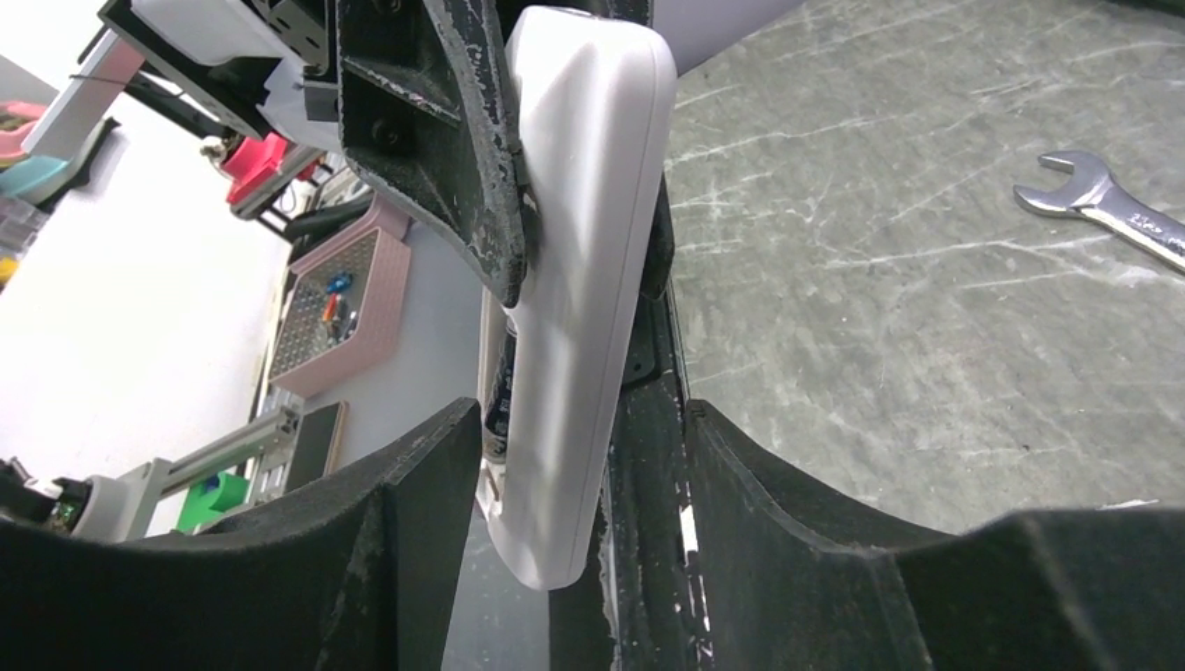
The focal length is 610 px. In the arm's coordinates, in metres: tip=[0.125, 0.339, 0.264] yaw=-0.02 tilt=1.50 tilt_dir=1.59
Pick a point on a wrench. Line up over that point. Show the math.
Wrench: at (1104, 210)
Where the gripper would land: (580, 408)
Offset right in the image ≈ 0.185 m
Offset up in the image ≈ 0.183 m
Image right, in the arm's axes = (cos(yaw), sin(yaw)) = (cos(-0.02), sin(-0.02)) = (1.000, -0.020)
Image up, in the arm's axes = (-sin(yaw), cos(yaw)) = (0.020, 1.000)
Move = offset right × image right + offset up × image up = 0.185 × (1.000, -0.020) + 0.183 × (0.020, 1.000) = (0.189, 0.179) m
New position = tip + move = (0.125, 0.339) + (0.189, 0.179) = (0.314, 0.518) m
Distance to move = √(0.189² + 0.179²) = 0.260 m
Lined up before the move (within 0.02 m)? 0.260 ≥ 0.02, so no
